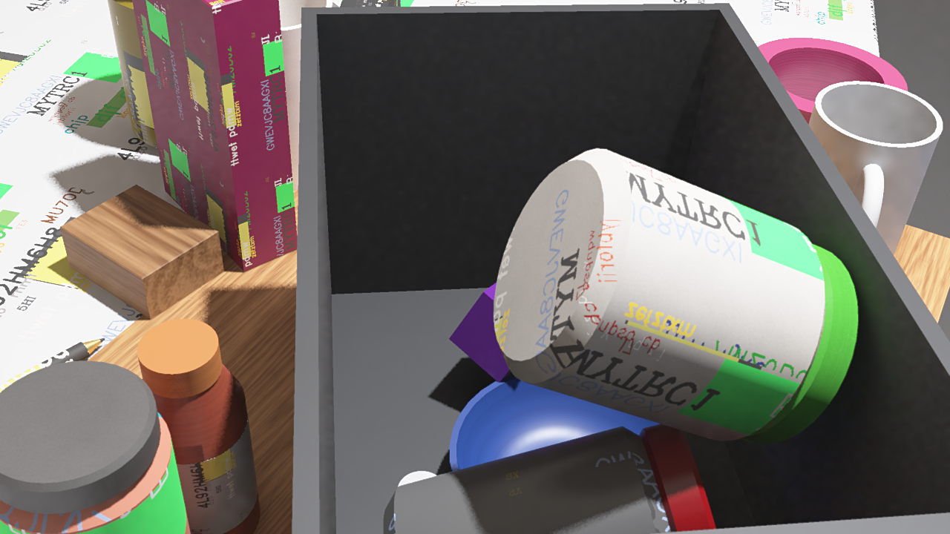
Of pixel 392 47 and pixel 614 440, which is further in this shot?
pixel 392 47

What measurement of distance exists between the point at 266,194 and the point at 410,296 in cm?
9.6

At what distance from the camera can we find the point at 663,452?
377 millimetres

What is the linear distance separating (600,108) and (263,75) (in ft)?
0.554

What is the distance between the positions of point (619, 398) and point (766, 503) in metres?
0.153

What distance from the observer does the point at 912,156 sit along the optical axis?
572mm

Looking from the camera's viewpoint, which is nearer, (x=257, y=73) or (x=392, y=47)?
(x=392, y=47)

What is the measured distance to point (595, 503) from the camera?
0.367 meters

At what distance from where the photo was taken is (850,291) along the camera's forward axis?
36.8 centimetres

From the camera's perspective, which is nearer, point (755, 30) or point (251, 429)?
point (251, 429)

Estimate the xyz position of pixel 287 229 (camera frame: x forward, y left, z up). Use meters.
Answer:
(0.604, 0.106, 0.021)

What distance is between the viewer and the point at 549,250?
0.357 meters

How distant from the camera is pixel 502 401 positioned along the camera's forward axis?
0.504 meters

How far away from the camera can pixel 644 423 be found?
1.640 feet

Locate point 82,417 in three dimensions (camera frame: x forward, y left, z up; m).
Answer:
(0.357, 0.131, -0.050)

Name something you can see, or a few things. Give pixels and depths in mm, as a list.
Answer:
- bottle (203,425): 409 mm

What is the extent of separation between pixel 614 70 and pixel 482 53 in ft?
0.213

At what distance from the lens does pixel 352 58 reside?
0.494 m
